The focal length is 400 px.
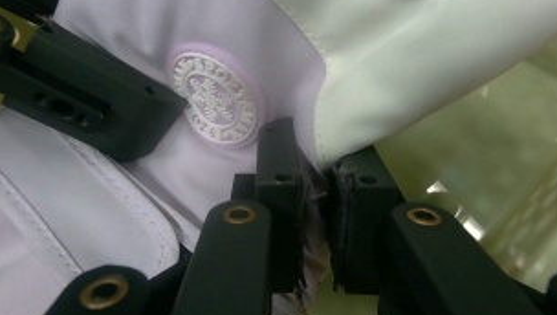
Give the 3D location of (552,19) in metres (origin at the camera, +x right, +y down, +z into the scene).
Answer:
(0.050, -0.025, 0.072)

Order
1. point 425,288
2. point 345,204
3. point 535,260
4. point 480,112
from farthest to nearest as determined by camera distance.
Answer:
point 480,112 > point 535,260 > point 345,204 > point 425,288

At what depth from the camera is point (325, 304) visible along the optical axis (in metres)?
0.160

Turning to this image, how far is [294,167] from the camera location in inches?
3.22

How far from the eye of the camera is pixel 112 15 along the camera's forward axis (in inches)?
4.23

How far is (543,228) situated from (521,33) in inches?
4.58

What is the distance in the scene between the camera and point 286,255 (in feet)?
0.266

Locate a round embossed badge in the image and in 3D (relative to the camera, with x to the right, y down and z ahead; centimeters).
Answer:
[213, 97], at (-1.7, -1.6, 10.5)

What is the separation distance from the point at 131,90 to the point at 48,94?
0.098 ft

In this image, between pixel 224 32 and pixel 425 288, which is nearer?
pixel 425 288

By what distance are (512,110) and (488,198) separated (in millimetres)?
44

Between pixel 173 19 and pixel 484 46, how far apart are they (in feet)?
0.246

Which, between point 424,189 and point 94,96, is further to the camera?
point 424,189

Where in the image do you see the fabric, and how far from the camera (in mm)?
(288,61), 89 mm

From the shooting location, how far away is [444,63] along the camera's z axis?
0.079 m

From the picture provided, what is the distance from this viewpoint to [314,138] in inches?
3.65

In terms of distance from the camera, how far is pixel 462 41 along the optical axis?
3.00 inches

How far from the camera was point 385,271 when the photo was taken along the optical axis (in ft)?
0.262

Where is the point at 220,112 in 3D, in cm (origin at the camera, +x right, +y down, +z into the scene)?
(-1.4, -1.1, 9.8)
